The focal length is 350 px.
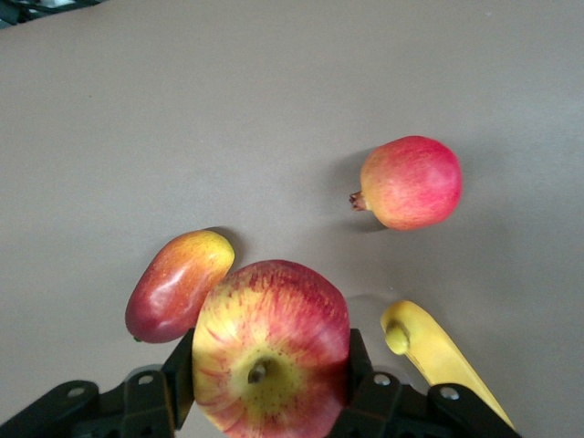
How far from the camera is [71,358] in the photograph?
1.216 ft

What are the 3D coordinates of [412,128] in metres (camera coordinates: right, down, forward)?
(0.106, -0.085, 0.316)

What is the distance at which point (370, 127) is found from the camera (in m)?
0.320

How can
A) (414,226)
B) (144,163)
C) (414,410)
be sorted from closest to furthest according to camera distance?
(414,410) → (414,226) → (144,163)

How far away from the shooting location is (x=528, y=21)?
0.299 metres

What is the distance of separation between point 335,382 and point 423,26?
309 millimetres

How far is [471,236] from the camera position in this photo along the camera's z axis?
32.0 centimetres

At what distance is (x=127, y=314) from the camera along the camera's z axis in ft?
1.020

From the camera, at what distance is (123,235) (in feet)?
1.157

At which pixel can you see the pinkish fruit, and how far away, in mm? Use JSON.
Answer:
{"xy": [411, 181], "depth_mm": 251}

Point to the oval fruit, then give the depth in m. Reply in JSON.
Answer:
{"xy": [175, 286], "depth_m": 0.294}

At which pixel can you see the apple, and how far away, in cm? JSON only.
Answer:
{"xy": [271, 350], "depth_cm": 12.7}

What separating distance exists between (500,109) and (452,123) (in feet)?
0.139

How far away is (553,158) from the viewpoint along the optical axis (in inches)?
12.06

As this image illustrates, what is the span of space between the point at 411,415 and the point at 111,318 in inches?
13.58

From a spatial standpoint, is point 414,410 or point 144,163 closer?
point 414,410

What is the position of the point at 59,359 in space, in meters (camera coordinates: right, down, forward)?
(-0.250, 0.146, 0.372)

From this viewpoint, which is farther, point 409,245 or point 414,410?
point 409,245

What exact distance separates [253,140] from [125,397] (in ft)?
0.859

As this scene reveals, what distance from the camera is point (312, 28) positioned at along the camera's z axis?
31.8 centimetres
